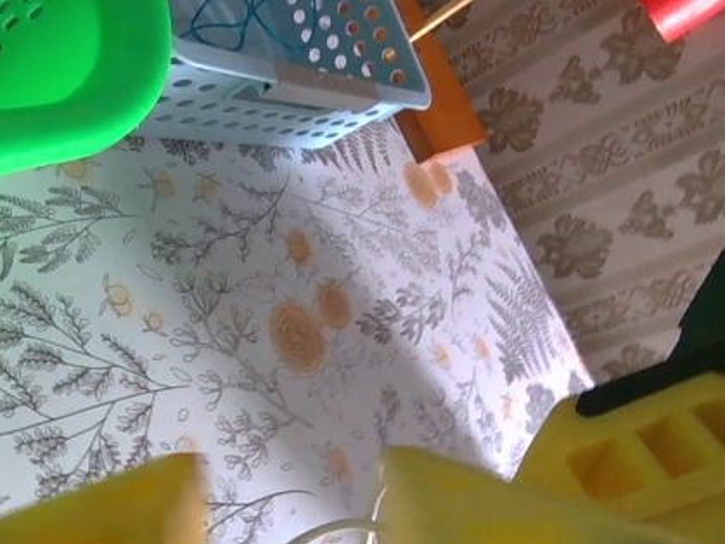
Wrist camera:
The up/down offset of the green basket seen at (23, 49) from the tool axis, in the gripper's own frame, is 27 millimeters up.
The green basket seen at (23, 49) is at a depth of 241 millimeters.
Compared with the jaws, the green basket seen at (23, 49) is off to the left.
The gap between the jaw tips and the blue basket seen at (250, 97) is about 241 millimeters.
